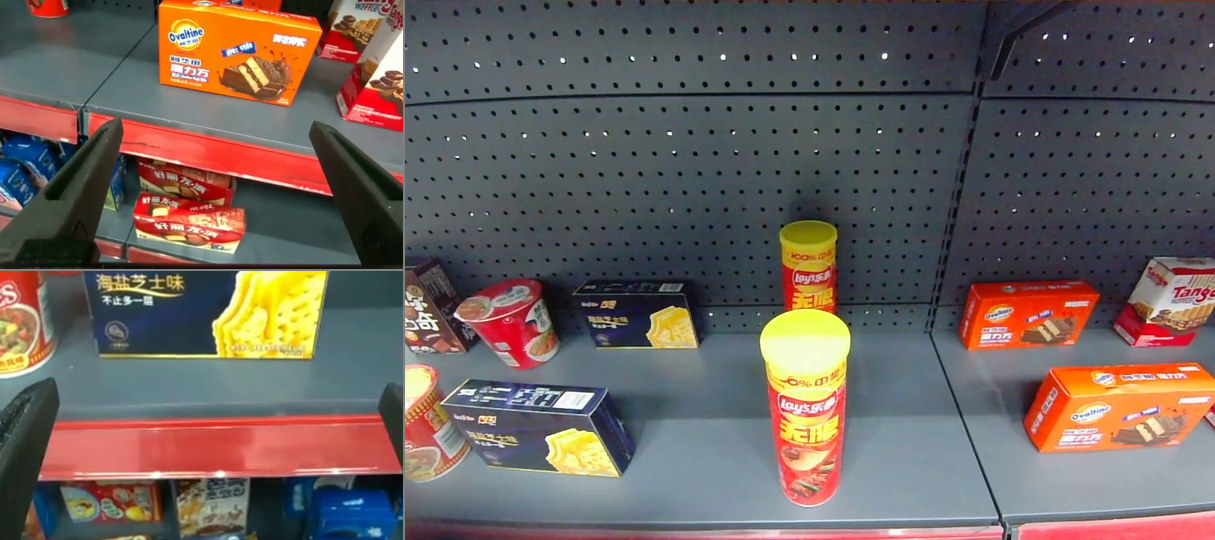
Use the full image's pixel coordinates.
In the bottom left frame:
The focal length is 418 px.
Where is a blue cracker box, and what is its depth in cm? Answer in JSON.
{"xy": [205, 278], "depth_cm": 26.5}
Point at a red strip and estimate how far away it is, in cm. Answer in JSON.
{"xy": [186, 444], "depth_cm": 26.7}
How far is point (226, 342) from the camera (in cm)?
29.6
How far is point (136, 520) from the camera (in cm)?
67.0
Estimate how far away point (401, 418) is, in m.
0.113
